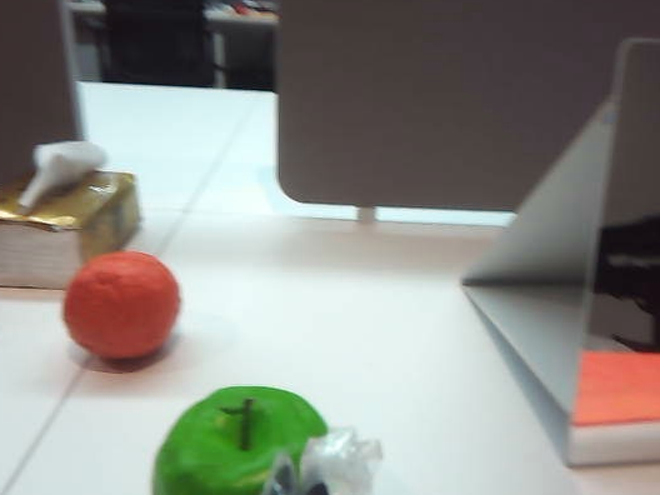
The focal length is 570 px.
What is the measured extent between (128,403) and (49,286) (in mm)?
172

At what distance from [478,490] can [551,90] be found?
0.417 meters

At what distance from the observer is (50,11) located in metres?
0.545

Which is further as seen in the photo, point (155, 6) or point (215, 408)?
point (155, 6)

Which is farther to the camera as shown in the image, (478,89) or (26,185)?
(478,89)

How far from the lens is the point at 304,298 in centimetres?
48.1

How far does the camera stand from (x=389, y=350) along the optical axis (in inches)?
16.35

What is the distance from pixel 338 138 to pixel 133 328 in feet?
1.019

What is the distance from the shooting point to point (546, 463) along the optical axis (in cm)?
31.9

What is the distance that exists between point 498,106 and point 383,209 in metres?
0.177

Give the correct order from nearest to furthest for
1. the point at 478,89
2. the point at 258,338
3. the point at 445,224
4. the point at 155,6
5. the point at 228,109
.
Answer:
the point at 258,338, the point at 478,89, the point at 445,224, the point at 228,109, the point at 155,6

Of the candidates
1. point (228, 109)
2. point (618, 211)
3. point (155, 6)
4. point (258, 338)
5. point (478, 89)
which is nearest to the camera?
point (618, 211)

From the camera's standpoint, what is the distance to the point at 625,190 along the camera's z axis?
28.1 cm

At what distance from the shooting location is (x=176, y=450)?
9.23 inches

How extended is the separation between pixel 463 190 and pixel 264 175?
0.928 ft

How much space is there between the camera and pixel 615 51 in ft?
1.798

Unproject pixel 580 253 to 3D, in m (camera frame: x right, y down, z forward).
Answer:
(0.197, 0.004, 0.439)

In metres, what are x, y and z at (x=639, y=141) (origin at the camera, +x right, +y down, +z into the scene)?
(0.151, -0.052, 0.275)

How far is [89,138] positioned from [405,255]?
0.583 m

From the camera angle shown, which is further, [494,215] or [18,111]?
[494,215]

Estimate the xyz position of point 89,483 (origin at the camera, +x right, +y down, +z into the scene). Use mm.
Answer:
(-126, 124, 301)

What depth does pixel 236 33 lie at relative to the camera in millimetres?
3438

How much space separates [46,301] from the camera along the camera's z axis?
1.520ft
